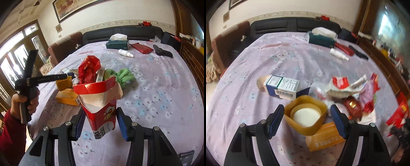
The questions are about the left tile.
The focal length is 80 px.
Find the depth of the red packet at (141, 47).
381 millimetres.
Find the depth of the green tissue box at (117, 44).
423 millimetres.
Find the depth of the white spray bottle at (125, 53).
355 millimetres.
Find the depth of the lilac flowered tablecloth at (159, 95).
177 millimetres.
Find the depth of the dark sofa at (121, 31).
1175 millimetres.
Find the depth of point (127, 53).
350 millimetres.
